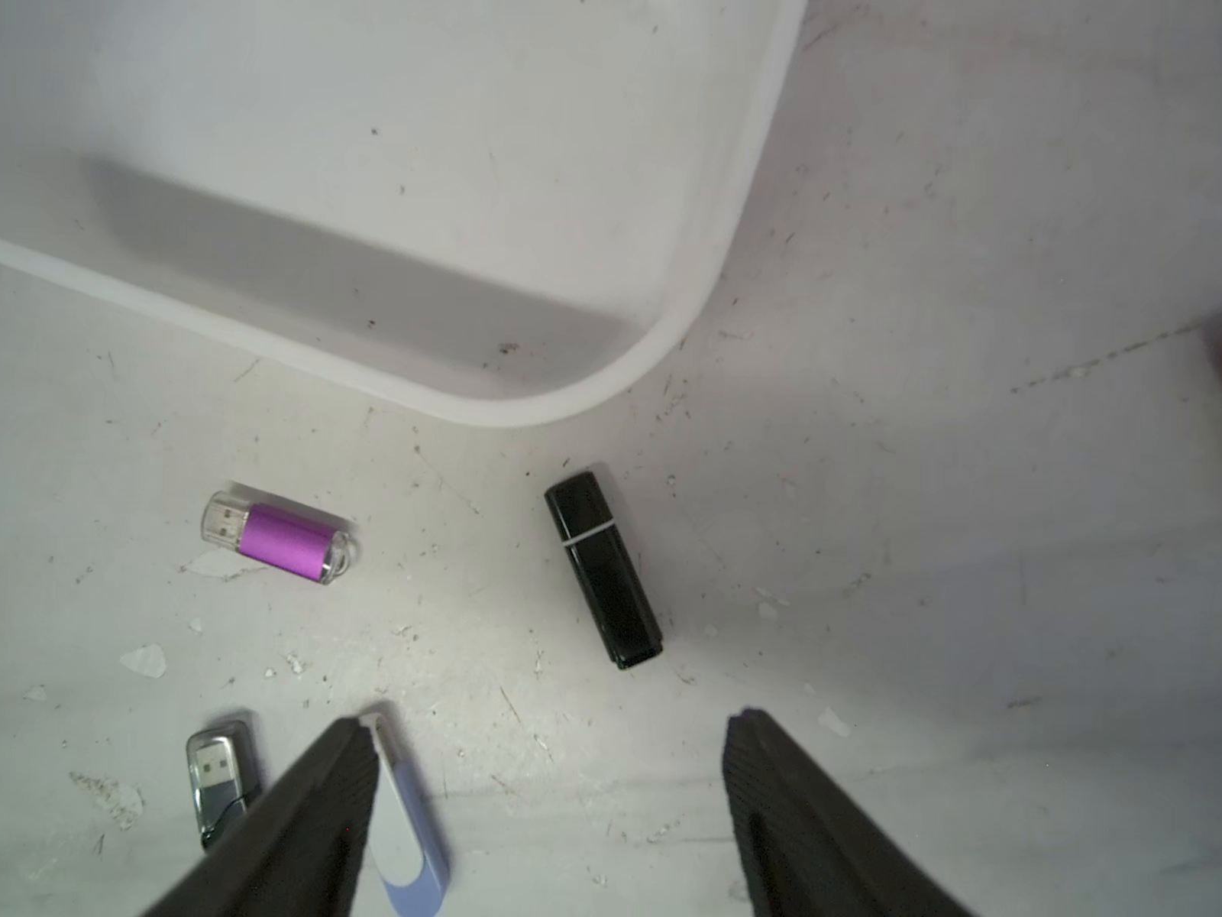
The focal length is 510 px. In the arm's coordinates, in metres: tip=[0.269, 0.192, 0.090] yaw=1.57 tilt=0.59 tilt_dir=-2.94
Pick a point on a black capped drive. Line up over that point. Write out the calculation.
Black capped drive: pixel (603, 567)
Where the gripper would land: (578, 642)
Offset right in the picture ≈ 0.009 m
Offset up in the picture ≈ 0.024 m
Picture right, in the arm's axes = (cos(yaw), sin(yaw)) = (cos(1.57), sin(1.57)) = (0.001, 1.000)
Picture up, in the arm's axes = (-sin(yaw), cos(yaw)) = (-1.000, 0.001)
Move = offset right × picture right + offset up × picture up = 0.009 × (0.001, 1.000) + 0.024 × (-1.000, 0.001) = (-0.024, 0.009) m
Target = tip + move = (0.269, 0.192) + (-0.024, 0.009) = (0.245, 0.201) m
Length of the move = √((-0.024)² + 0.009²) = 0.026 m
Already lined up (within 0.02 m)? 0.026 ≥ 0.02, so no
